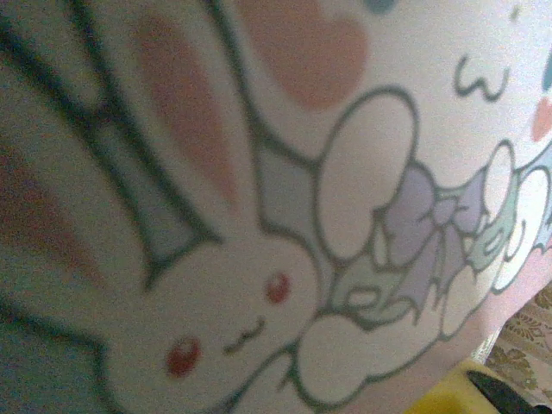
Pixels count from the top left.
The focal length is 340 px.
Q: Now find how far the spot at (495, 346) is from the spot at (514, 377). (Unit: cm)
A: 4 centimeters
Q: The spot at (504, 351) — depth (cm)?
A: 51 centimeters
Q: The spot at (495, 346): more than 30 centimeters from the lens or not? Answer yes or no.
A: Yes
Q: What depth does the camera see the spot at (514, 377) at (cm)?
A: 49 centimeters
